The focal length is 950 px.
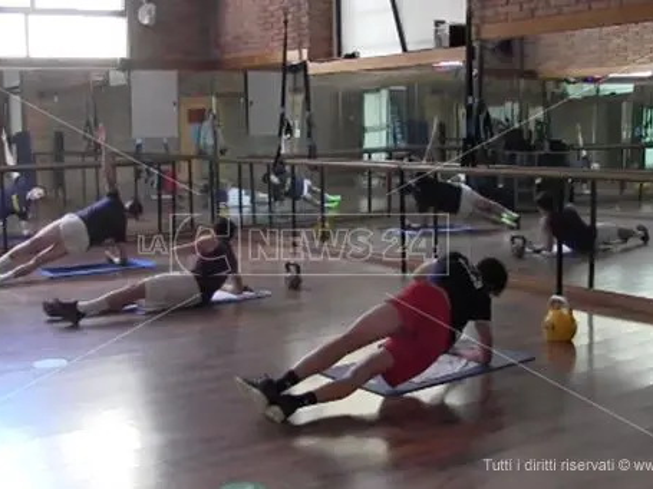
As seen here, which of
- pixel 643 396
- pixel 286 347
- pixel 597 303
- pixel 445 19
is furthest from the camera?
pixel 445 19

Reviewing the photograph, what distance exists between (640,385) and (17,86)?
6945mm

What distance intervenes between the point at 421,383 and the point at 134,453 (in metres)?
1.33

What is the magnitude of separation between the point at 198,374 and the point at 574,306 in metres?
2.60

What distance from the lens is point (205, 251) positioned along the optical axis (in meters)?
5.65

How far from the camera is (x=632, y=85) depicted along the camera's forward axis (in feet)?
21.1

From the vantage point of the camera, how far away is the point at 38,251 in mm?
6832

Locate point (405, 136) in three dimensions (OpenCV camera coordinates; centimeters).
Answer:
(74, -100, 888)

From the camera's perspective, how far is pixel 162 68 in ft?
32.6

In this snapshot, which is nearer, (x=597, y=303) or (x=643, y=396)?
(x=643, y=396)

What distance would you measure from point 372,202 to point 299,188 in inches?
27.8

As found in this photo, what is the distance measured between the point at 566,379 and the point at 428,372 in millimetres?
595

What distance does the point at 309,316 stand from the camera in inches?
217

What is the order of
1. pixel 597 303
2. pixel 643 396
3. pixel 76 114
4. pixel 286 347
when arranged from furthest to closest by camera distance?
pixel 76 114 → pixel 597 303 → pixel 286 347 → pixel 643 396

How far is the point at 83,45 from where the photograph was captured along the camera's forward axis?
9.51 metres

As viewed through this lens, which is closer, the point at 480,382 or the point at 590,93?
the point at 480,382

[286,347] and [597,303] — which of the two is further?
[597,303]

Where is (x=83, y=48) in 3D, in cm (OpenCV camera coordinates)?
(-246, -199, 951)

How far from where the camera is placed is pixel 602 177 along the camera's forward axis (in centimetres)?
560

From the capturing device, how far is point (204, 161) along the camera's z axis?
9322 millimetres

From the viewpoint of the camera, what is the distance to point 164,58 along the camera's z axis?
9.95 meters

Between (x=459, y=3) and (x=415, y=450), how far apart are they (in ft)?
16.4

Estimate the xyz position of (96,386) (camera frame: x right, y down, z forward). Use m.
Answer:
(-0.99, 0.61, 4.06)
